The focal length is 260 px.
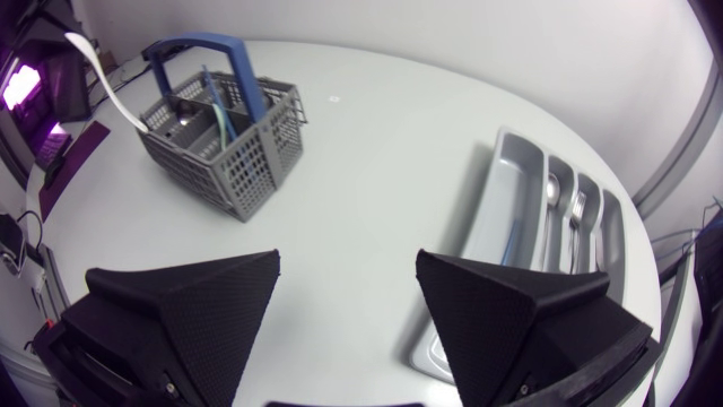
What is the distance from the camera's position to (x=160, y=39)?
90.1cm

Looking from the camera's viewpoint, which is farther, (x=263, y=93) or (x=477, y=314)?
(x=263, y=93)

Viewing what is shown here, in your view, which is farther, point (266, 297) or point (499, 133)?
point (499, 133)

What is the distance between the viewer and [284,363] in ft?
0.692

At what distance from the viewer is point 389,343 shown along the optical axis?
8.88 inches

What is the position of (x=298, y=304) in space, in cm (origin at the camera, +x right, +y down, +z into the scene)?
(-5.6, 12.2, 25.1)

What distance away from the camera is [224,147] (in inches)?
10.56

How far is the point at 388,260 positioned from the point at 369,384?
0.461 ft

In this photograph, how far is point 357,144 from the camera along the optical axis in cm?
39.7

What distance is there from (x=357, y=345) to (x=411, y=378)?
0.219 ft

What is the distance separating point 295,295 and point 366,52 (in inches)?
24.26

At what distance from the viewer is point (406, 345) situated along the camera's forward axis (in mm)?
223

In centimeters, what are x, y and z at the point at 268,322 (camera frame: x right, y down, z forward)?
(-8.8, 14.0, 23.7)

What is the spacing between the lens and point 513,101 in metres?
0.503

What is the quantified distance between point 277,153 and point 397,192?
0.535 ft

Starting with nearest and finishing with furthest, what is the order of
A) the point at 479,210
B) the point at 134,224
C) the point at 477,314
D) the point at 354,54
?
the point at 477,314 < the point at 479,210 < the point at 134,224 < the point at 354,54

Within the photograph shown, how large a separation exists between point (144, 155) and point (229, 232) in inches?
12.37

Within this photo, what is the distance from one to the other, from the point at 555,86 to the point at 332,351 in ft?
2.389

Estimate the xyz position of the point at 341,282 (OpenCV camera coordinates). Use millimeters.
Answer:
(-10, 99, 267)

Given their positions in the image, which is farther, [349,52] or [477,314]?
[349,52]

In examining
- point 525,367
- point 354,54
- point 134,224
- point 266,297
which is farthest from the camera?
point 354,54

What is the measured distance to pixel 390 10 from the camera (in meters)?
0.530

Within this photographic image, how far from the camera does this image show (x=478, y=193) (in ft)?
1.108
